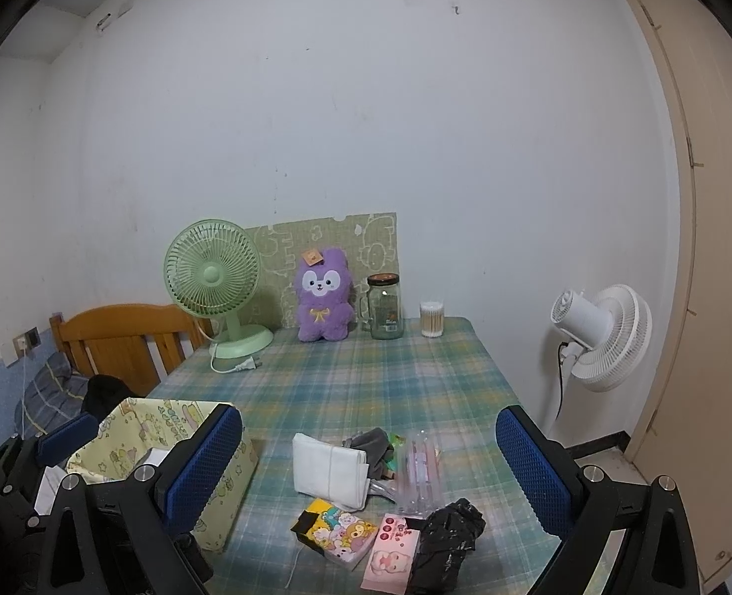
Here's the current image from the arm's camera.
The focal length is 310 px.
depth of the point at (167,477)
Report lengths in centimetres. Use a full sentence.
From where the picture was taken, the point at (167,477) is about 5.9 centimeters away.
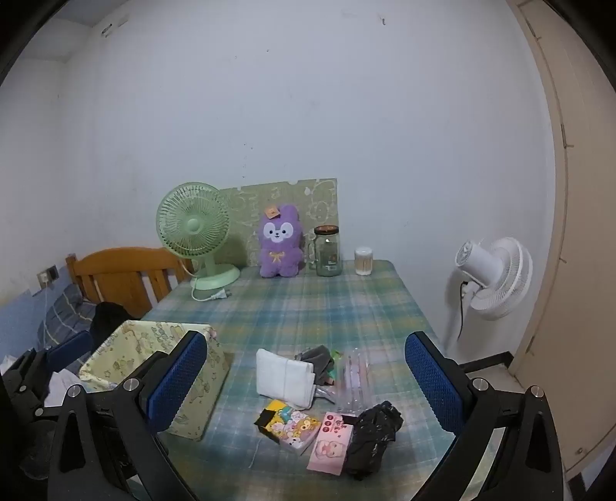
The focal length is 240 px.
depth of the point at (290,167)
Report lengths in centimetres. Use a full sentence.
From where the picture was taken, the point at (290,167) is about 70.6 centimeters away.
